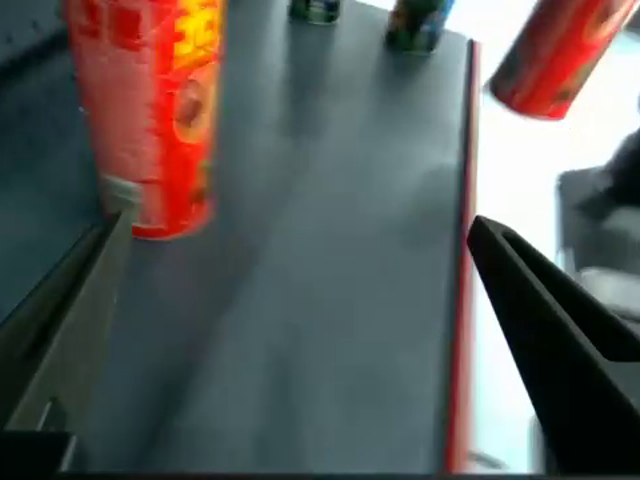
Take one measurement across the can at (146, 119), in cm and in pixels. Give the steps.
Real size ≈ 6.4 cm
Opposite edges: (87, 119), (215, 119)
Apparent size = 215 − 87 = 128 px
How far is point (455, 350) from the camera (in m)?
0.248
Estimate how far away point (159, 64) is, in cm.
18.5
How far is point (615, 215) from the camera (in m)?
0.466
